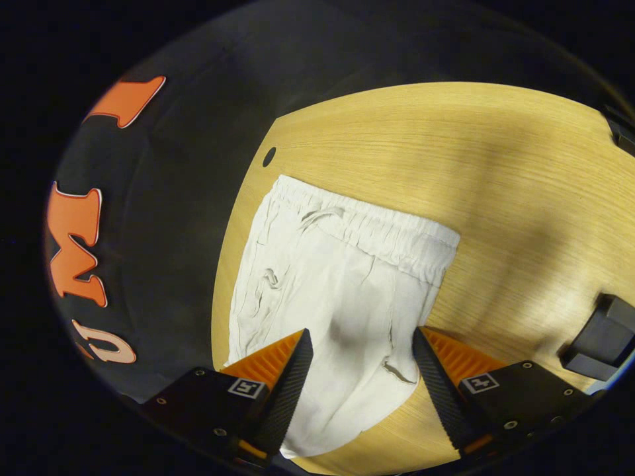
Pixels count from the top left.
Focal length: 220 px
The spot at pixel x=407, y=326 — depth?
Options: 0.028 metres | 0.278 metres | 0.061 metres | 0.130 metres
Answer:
0.130 metres
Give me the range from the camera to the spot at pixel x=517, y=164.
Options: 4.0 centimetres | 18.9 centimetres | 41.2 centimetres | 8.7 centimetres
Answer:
8.7 centimetres
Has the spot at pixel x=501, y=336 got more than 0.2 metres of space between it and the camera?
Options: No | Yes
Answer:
No
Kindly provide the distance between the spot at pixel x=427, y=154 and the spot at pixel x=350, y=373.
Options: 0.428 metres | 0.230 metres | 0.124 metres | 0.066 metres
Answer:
0.230 metres
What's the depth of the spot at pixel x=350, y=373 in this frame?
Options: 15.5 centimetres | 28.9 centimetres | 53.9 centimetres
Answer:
15.5 centimetres
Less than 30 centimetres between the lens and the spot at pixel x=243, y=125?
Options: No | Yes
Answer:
No
